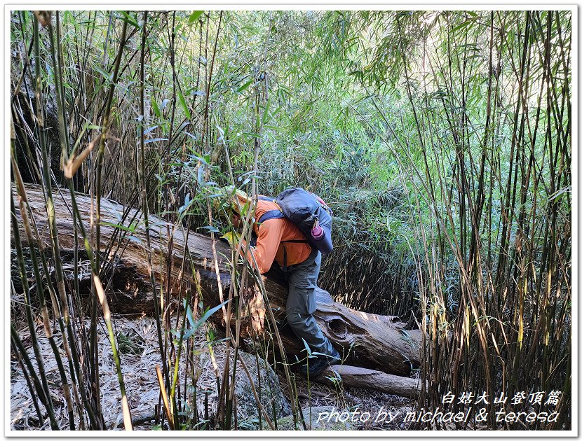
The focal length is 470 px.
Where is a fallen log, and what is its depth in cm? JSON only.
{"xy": [138, 293], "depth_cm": 321.3}
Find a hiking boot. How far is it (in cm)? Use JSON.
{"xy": [320, 363], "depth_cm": 357.1}
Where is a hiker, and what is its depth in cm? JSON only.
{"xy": [294, 271], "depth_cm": 342.1}
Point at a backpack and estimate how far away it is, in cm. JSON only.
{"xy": [304, 216], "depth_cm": 305.3}
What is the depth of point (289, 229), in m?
3.22
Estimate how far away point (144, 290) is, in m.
3.21
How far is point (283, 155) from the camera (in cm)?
436.5
